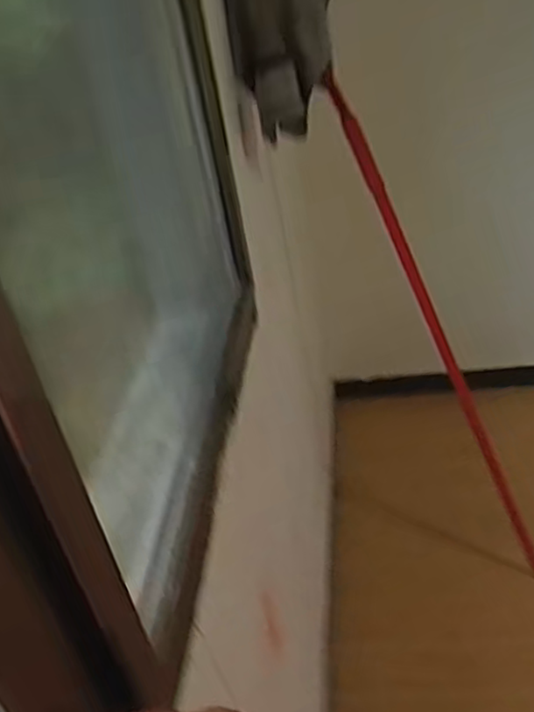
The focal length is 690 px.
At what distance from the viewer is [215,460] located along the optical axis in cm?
74.8

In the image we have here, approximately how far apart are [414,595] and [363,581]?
0.471ft

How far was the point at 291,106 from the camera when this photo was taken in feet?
3.375

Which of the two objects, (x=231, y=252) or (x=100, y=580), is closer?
(x=100, y=580)

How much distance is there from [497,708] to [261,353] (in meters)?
0.995

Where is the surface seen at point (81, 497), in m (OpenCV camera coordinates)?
(-0.108, 0.083, 0.418)

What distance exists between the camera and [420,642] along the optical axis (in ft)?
5.536

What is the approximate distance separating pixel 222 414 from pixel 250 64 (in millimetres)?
532

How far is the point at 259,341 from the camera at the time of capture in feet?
5.235

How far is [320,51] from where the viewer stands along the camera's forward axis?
1020mm

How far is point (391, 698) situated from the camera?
66.00 inches

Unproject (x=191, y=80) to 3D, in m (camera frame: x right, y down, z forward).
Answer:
(-0.090, -0.333, 0.836)

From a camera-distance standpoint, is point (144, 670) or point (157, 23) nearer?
point (144, 670)

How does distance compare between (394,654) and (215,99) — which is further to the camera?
(394,654)

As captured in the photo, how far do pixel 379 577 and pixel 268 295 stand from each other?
80.1 cm

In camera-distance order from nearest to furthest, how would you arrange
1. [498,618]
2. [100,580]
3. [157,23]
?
[100,580] < [157,23] < [498,618]

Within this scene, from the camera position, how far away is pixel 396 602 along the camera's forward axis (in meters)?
1.737

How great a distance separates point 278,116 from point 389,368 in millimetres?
1348

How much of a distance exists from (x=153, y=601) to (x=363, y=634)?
4.406ft

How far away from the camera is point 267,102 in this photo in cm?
103.7

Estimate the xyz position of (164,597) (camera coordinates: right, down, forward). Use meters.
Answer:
(-0.083, 0.197, 0.573)

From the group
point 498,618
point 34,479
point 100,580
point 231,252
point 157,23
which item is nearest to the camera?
point 34,479

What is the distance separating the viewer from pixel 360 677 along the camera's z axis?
1.724 metres
